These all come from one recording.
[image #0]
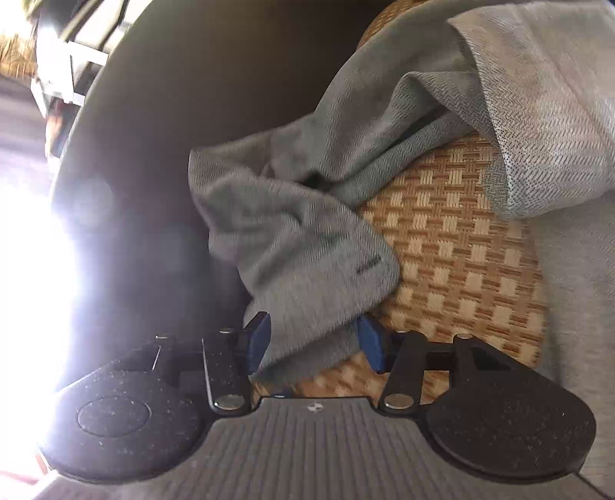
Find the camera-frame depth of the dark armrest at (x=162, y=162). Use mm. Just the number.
212
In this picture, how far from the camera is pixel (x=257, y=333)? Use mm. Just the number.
107
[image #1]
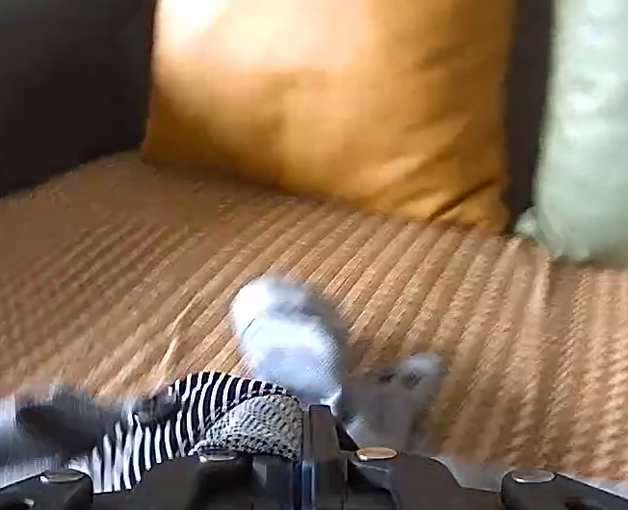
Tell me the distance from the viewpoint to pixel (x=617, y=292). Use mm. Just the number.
545
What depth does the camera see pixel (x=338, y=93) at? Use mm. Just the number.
666
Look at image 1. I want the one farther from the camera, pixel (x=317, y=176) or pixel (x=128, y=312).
pixel (x=317, y=176)
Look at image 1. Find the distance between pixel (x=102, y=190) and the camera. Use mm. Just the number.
780
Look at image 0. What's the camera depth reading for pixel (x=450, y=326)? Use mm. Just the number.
133
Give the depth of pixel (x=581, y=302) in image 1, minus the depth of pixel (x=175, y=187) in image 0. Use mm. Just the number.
313
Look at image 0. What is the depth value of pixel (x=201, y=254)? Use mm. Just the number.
242
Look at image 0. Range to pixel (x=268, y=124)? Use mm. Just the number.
254
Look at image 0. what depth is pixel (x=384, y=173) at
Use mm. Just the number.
176
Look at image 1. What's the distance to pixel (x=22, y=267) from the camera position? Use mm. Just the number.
624
